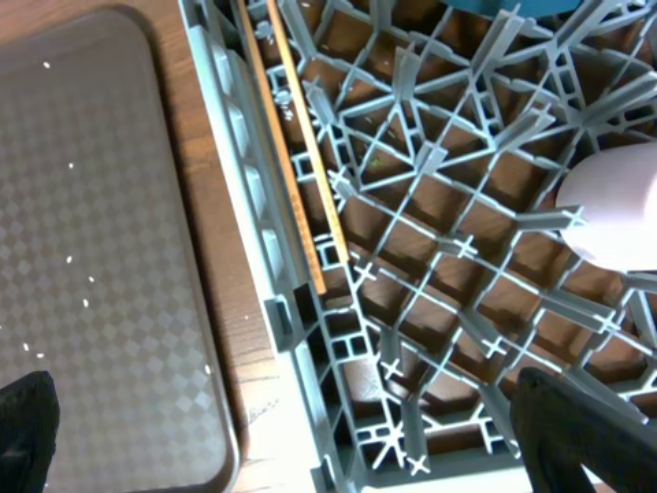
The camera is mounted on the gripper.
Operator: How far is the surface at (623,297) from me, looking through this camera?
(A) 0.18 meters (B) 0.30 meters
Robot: B
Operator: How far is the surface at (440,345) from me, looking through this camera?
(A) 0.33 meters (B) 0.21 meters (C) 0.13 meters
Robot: A
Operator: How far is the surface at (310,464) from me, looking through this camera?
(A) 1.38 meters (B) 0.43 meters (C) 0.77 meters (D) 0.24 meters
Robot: D
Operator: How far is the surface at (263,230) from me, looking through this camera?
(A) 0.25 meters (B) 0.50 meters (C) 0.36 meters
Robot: A
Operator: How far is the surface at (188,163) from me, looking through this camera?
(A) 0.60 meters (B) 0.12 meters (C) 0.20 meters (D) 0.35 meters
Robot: D
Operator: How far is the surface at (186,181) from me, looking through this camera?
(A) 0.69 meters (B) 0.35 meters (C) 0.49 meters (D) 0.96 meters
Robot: B
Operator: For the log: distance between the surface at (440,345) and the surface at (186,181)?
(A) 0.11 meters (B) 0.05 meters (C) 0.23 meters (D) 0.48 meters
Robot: C
